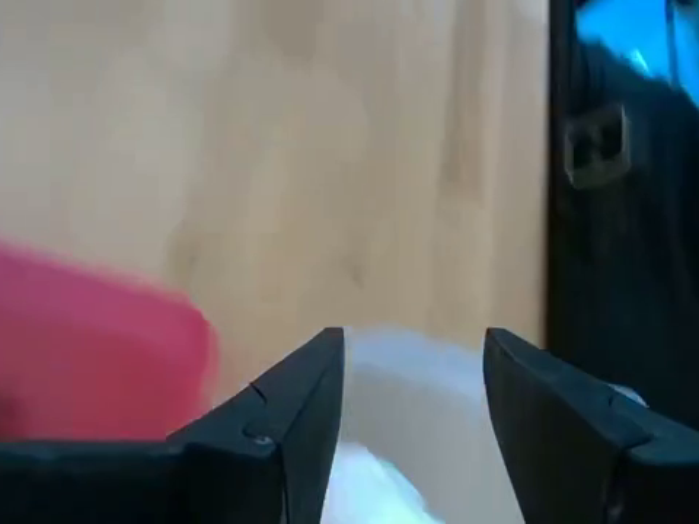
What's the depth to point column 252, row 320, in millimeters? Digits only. 227
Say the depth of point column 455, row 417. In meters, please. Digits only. 0.27
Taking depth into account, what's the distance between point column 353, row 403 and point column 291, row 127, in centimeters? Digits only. 15
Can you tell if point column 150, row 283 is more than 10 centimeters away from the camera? Yes.
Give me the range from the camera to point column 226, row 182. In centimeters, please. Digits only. 23
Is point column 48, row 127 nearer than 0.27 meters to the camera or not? Yes.
